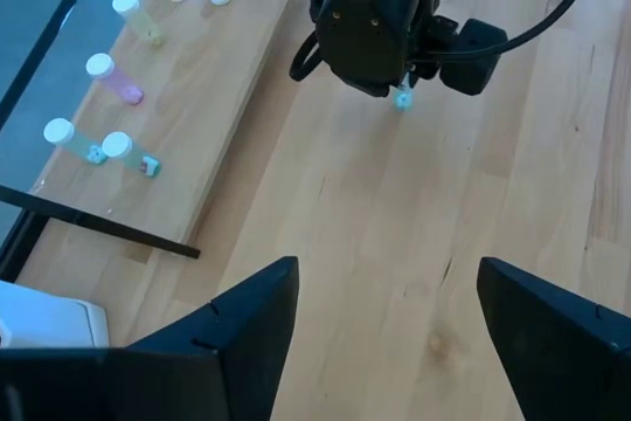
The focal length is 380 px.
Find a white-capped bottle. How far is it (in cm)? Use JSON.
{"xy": [122, 150], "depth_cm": 36.4}
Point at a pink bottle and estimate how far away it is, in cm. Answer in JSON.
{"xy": [101, 68], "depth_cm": 39.4}
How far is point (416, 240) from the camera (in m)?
0.43
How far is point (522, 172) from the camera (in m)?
0.44
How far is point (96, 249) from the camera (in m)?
0.45
